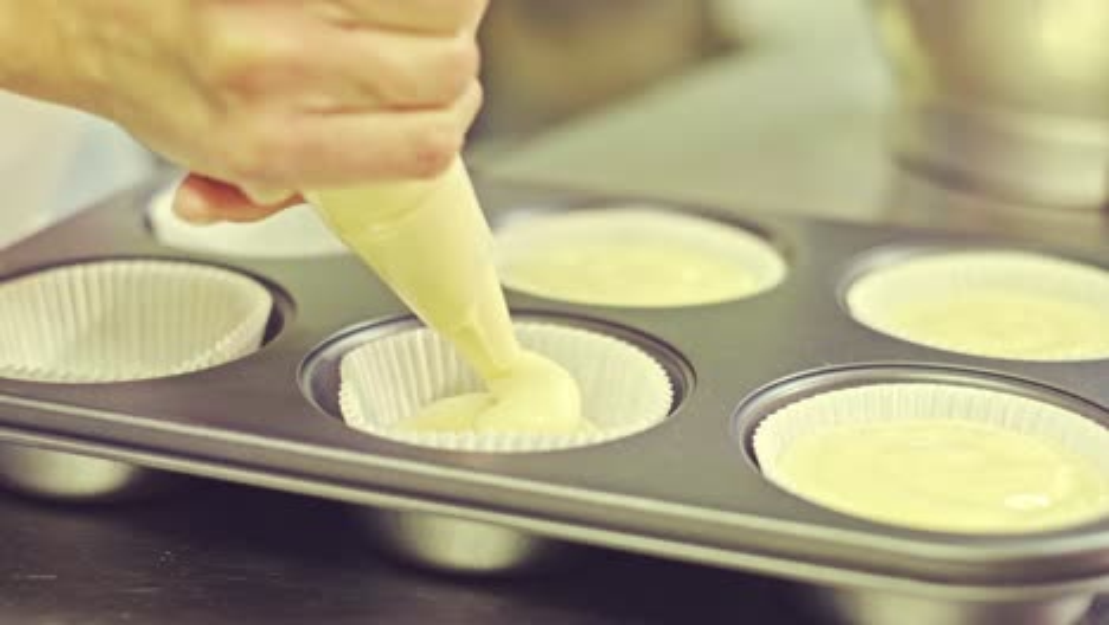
[request] Roughly how far is the paper cupcake liner @ column 446, row 375 from the piping bag @ column 453, row 290 in the actual scene? Tell me briefly.
[reply] 1.9 inches
[request] What is the depth value of the piping bag @ column 453, row 290? Tell me briefly.
[reply] 20.3 inches.
[request] which one is more distant the paper cupcake liner @ column 446, row 375 or the spot at column 221, row 439
Tell me briefly.
[reply] My answer is the paper cupcake liner @ column 446, row 375.
[request] depth of the spot at column 186, row 394
Tell me briefly.
[reply] Roughly 19.9 inches from the viewpoint.
[request] In this picture, how far from the camera is the spot at column 806, row 294? Tell me briefly.
[reply] Around 22.7 inches.
[request] What distance is there between the spot at column 186, row 394 and the spot at column 382, row 342? Tell me briefly.
[reply] I get 2.3 inches.
